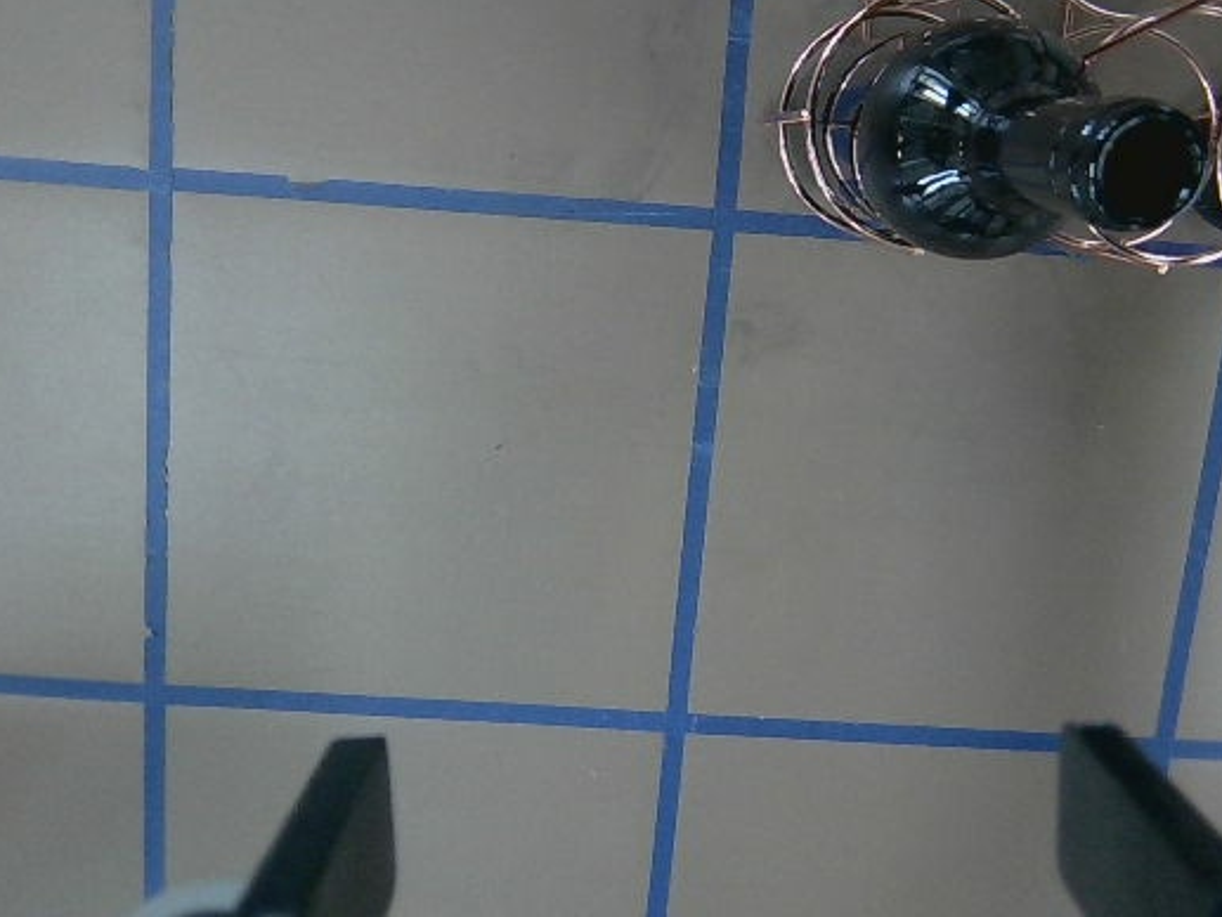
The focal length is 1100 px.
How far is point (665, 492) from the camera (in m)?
0.505
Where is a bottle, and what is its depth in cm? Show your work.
Position in the image: (991, 142)
Endpoints: (1005, 22), (1046, 236)
Span in the image = sqrt((1046 - 1005)**2 + (236 - 22)**2) = 218 px
Actual span ~ 6.2 cm
Depth = focal length * actual span / span in the image = 1100 * 6.2 / 218 = 31.3 cm
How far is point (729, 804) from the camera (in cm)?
53.2
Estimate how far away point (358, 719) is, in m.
0.519
